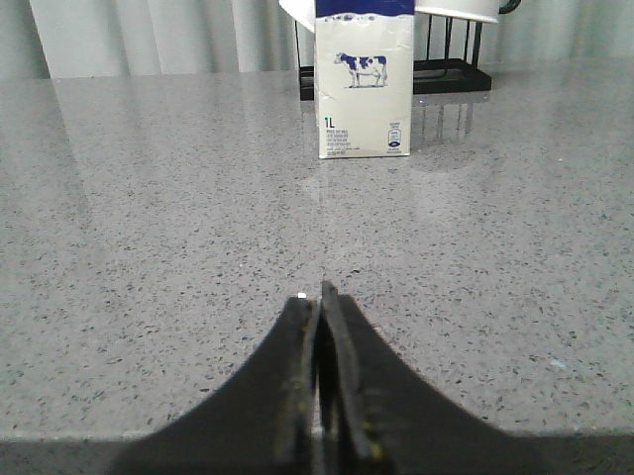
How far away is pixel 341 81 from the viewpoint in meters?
0.37

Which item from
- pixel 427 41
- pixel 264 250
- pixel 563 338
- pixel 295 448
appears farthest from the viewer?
pixel 427 41

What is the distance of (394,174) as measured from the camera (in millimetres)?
368

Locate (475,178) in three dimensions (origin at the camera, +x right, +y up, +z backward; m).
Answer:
(0.115, 0.027, -0.355)

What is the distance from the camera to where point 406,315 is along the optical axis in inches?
8.79

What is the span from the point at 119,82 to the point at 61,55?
0.11 m

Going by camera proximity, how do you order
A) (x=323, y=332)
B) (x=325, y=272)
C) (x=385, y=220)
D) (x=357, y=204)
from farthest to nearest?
(x=357, y=204) > (x=385, y=220) > (x=325, y=272) > (x=323, y=332)

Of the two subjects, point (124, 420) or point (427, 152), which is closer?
point (124, 420)

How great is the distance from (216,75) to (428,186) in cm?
47.9

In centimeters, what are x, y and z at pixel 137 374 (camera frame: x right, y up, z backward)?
(-7.3, -6.5, -19.9)

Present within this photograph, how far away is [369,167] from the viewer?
1.253ft

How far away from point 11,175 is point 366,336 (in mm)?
404

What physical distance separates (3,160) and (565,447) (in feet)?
1.53

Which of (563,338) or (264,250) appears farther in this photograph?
(264,250)

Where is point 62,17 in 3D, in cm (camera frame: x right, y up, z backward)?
(-36.1, 28.1, -69.3)

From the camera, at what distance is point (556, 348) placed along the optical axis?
0.660 ft

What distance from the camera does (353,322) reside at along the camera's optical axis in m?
0.10

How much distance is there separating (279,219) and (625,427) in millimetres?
207

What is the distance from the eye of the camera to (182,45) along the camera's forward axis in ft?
2.37

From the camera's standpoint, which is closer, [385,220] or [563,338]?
[563,338]

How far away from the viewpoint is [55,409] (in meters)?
0.18

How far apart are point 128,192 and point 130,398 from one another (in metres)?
0.20

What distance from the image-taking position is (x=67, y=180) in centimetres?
38.4
